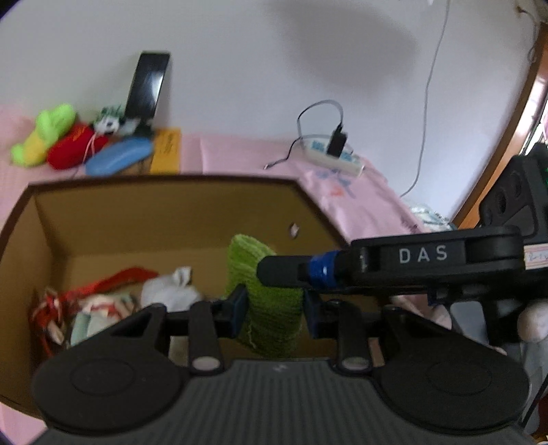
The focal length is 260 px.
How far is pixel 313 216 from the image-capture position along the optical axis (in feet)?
0.907

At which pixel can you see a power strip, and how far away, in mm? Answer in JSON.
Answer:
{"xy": [335, 161], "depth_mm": 633}

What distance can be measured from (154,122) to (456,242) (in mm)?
636

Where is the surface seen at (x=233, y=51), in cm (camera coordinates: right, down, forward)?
(-11.1, -40.2, 46.9)

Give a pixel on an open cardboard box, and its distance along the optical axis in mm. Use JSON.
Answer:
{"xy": [164, 212], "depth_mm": 255}

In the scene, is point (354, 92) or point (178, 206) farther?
point (354, 92)

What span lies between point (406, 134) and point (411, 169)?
0.563 ft

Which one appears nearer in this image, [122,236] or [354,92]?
[122,236]

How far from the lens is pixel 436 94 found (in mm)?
694

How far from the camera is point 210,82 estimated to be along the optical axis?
1.654 ft

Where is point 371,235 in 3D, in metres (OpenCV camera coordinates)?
(0.163, 0.014, 0.451)

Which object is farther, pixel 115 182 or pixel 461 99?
pixel 461 99

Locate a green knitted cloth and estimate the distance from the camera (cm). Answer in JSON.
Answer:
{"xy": [264, 294], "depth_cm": 13.5}

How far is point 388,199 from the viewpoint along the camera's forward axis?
60.7 centimetres

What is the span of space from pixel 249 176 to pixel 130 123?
385 mm

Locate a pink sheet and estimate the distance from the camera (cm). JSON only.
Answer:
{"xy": [343, 205], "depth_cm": 50.8}

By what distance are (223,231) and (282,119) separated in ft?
1.443

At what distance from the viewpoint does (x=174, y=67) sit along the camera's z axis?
1.473 ft

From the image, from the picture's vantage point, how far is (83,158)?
0.365 m

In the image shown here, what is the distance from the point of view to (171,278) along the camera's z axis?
0.233 meters

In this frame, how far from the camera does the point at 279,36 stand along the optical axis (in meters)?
0.472
